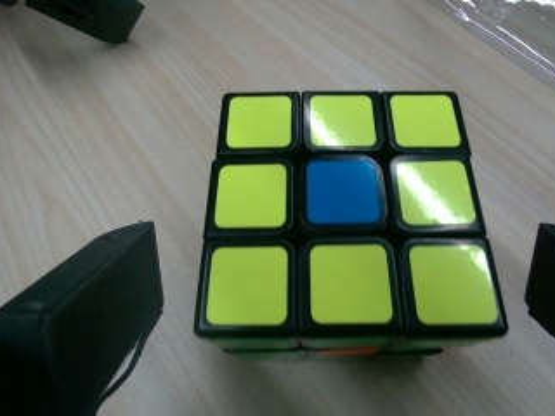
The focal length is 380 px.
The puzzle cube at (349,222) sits 73 mm from the camera.
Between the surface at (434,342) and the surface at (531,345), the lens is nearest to the surface at (434,342).
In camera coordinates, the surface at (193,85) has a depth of 172 mm.
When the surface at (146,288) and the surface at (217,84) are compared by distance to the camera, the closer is the surface at (146,288).
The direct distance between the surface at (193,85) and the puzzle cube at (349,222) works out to 126 mm.
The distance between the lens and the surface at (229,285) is 70 mm.
